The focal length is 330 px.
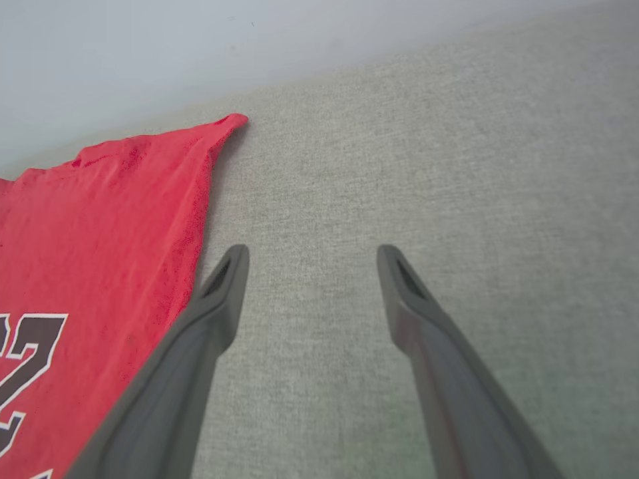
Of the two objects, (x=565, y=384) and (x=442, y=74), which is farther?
(x=442, y=74)

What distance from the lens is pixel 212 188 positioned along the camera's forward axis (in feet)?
0.709

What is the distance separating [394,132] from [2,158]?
78.3cm

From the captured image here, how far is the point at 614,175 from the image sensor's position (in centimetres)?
14.9

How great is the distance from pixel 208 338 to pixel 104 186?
0.242 meters

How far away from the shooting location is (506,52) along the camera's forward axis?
0.683 feet

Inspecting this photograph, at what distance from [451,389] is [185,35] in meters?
0.488

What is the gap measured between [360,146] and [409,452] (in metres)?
0.157

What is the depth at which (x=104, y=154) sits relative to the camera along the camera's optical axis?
27.2 centimetres

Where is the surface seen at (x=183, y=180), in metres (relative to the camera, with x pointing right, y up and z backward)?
(-0.096, 0.042, -0.226)

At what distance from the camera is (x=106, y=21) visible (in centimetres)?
38.3

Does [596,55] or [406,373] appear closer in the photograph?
[406,373]

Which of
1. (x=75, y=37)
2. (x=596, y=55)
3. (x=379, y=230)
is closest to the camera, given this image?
(x=379, y=230)

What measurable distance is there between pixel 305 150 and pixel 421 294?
14.8 cm

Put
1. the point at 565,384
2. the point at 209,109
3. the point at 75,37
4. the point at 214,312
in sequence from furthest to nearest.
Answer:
the point at 75,37
the point at 209,109
the point at 565,384
the point at 214,312

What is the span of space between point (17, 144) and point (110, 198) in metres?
0.531

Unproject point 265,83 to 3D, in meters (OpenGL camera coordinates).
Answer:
(-0.078, 0.228, -0.466)

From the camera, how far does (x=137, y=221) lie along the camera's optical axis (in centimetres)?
22.2

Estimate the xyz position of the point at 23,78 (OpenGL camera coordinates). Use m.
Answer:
(-0.440, 0.241, -0.446)

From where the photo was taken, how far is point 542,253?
0.141 metres

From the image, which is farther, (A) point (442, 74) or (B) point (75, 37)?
(B) point (75, 37)

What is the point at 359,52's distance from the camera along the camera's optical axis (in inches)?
16.78

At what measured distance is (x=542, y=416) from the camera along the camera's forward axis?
0.381 ft
